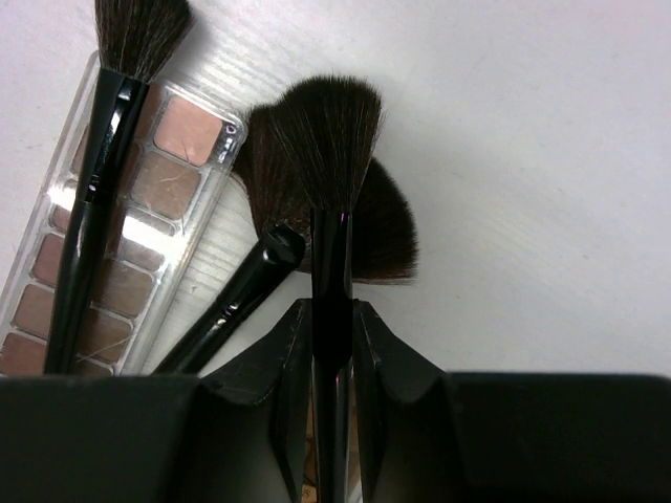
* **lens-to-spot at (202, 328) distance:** 156mm
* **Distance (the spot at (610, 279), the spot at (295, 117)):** 152mm
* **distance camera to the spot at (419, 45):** 145mm
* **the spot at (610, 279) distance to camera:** 178mm
